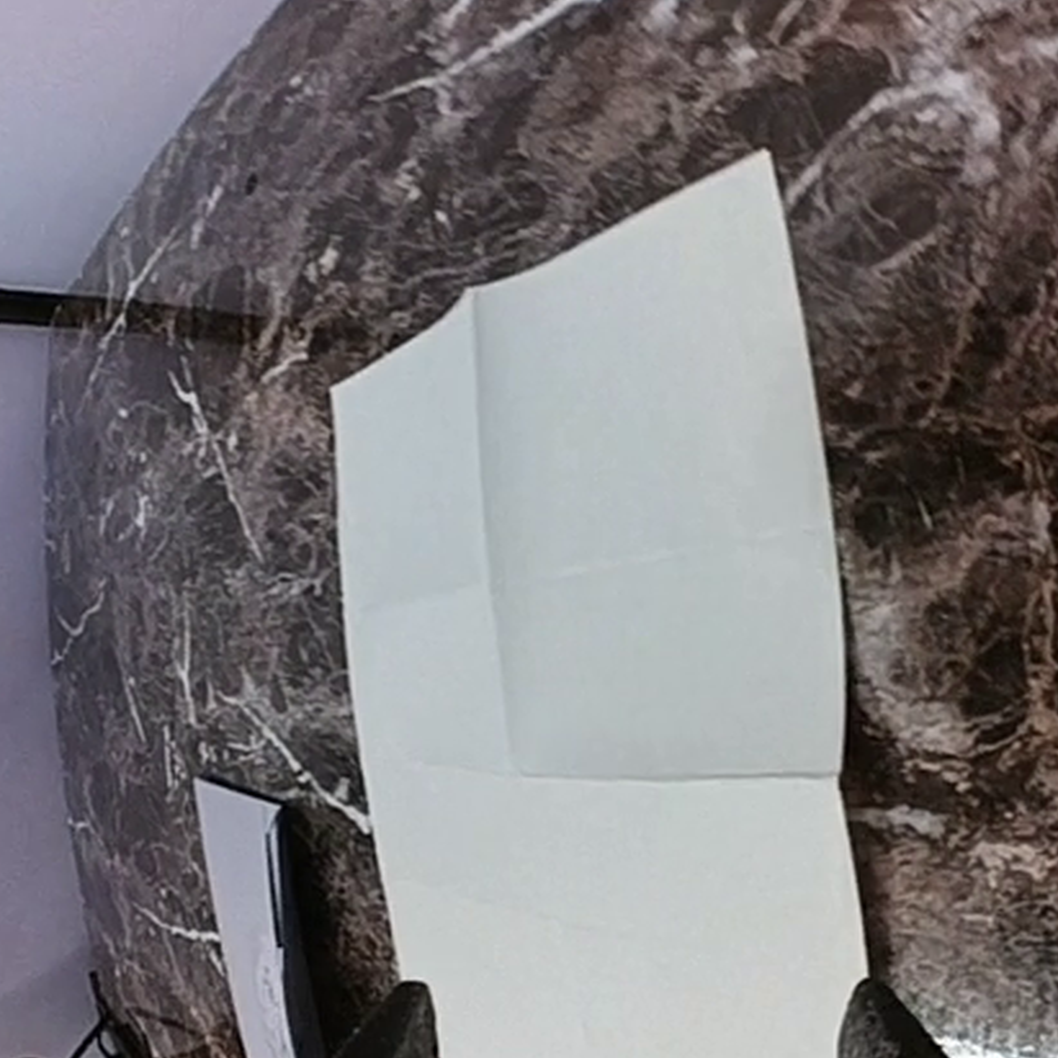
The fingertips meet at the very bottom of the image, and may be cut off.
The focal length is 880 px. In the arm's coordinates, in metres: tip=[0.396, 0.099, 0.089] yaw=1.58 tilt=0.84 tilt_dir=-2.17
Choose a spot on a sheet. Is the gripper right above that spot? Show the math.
Sheet: pixel (588, 547)
Spot straight below the gripper: (924, 854)
Error right in the image ≈ -0.086 m
Error up in the image ≈ 0.058 m
Image right, in the arm's axes = (cos(yaw), sin(yaw)) = (cos(1.58), sin(1.58)) = (-0.009, 1.000)
Image up, in the arm's axes = (-sin(yaw), cos(yaw)) = (-1.000, -0.009)
Move = error right × image right + error up × image up = -0.086 × (-0.009, 1.000) + 0.058 × (-1.000, -0.009) = (-0.057, -0.087) m
New position = tip + move = (0.396, 0.099) + (-0.057, -0.087) = (0.339, 0.012) m
Length of the move = √((-0.057)² + (-0.087)²) = 0.104 m
Lined up (within 0.02 m)? 0.104 ≥ 0.02, so no
